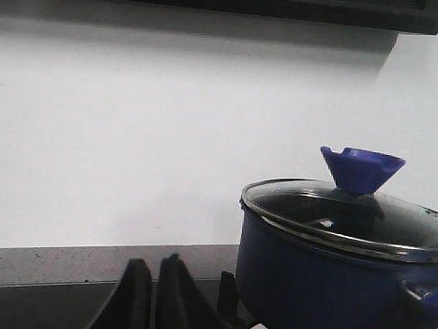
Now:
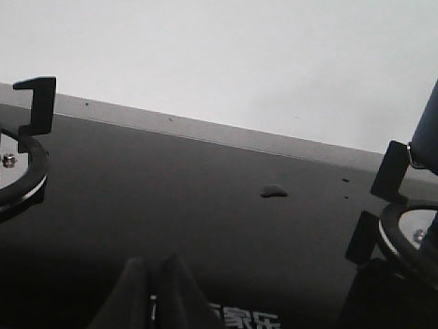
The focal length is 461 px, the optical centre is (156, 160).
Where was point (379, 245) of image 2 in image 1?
out of view
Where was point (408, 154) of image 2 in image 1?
[235, 283]
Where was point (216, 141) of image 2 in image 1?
[82, 275]
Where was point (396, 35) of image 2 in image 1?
[223, 145]
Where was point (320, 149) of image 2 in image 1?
[181, 255]
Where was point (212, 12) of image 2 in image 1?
[58, 152]
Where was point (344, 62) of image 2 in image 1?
[186, 174]
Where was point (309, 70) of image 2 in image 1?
[157, 186]
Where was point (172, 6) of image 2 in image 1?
[17, 153]
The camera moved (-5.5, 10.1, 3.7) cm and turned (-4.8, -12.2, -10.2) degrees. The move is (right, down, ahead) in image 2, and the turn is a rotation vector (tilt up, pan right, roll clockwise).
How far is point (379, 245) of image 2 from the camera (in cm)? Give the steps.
Match in image 1: out of view, so can't triangulate
Depth by eye ≈ 35.5 cm
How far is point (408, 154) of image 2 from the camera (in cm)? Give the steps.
Match in image 1: (235, 283)
Lens distortion: small
Corrected for the turn = (235, 283) rotated by (4.8, 12.2, 10.2) degrees = (317, 269)
Disparity in y = 269 - 154 = 115 px
Pixels from centre = 269 - 160 = 109 px
Depth = (focal length · move down - pixels from centre · move ahead) / disparity = (461 · 10.1 - 109 · 3.7) / 115 = (4656.1 - 403.3) / 115 = 4252.8 / 115 = 37.0 cm
